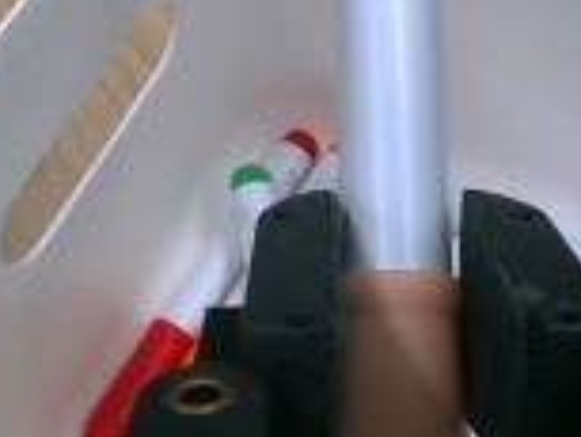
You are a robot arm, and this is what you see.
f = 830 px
The point at column 123, row 256 has a depth from the camera of 257 millimetres.
The vector from the point at column 241, row 218 to the point at column 123, row 256 has a length of 46 millimetres.
From the lens, the point at column 267, row 180 is about 290 millimetres away.
The point at column 415, row 370 sits 89 millimetres from the camera.
The actual distance between the point at column 408, row 138 and the point at column 24, row 47 is close to 109 millimetres.
The z-distance from the camera to the point at column 480, row 5 is 243 millimetres.
From where the picture was taken, the point at column 408, row 138 is about 97 millimetres away.
From the camera's viewpoint, the farther of the point at column 241, row 218 and the point at column 24, row 47 is the point at column 241, row 218.
